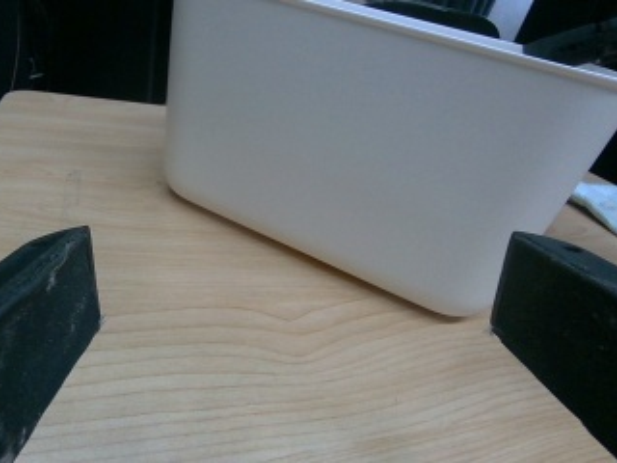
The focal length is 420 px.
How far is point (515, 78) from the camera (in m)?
0.18
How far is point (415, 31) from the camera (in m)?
0.19
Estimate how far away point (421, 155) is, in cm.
21.2
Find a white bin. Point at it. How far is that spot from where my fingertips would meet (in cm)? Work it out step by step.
Where the fingertips would meet: at (292, 260), depth: about 11.4 cm
White bin: at (384, 139), depth: about 21.7 cm
Ahead = object depth - fingertip depth = 21.7 - 11.4 = 10.3 cm
Right of the fingertips: about 5.7 cm
Down from the fingertips: about -5.6 cm
Straight-line distance = sqrt(ahead^2 + right^2 + down^2) = sqrt(10.3^2 + 5.7^2 + (-5.6)^2) = 13.0 cm
